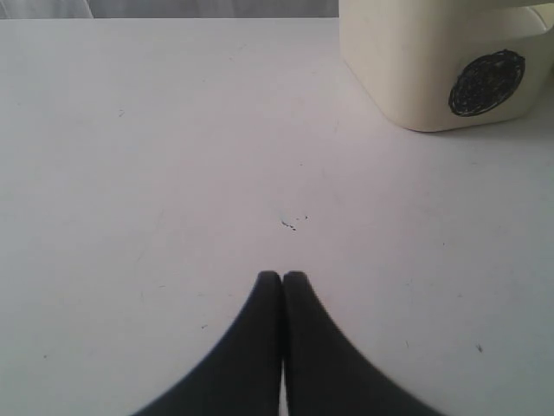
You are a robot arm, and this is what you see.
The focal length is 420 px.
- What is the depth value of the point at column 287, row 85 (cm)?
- 52.0 centimetres.
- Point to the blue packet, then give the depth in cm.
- I can't spot any blue packet.
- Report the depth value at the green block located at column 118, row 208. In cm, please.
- I don't see any green block in this image.
